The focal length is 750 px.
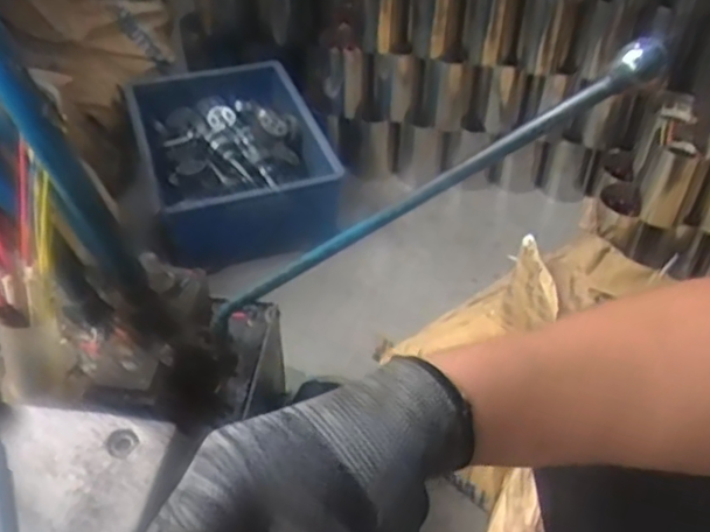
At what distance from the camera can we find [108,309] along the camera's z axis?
0.679 m

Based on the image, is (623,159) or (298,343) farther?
(623,159)

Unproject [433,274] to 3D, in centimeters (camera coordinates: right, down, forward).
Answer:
(13.5, 1.5, 127.5)

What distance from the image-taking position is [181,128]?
1301 mm

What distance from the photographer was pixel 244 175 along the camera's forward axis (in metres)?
1.257

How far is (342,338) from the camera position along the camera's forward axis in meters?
1.083

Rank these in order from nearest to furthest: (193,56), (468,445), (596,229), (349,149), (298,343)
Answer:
(468,445) < (298,343) < (596,229) < (349,149) < (193,56)

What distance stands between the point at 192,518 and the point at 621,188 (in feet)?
3.413

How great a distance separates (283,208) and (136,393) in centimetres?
58.3

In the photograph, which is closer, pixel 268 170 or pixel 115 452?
pixel 115 452

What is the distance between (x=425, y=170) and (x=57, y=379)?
3.012ft

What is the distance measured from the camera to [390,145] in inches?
53.42

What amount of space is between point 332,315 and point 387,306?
0.126m

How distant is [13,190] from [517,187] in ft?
3.212

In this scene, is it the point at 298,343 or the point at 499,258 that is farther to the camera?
the point at 499,258

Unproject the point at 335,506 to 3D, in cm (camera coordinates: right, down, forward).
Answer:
(-0.8, 9.6, 29.9)

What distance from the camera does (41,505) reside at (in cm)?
46.0

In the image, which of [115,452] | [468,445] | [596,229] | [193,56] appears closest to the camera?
[468,445]

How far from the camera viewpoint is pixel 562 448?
37.1cm

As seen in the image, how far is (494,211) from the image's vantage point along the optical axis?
1.388 metres

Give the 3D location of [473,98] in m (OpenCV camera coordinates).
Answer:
(0.202, -0.286, 1.271)

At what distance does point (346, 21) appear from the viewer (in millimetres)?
1263

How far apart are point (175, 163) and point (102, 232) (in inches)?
28.81
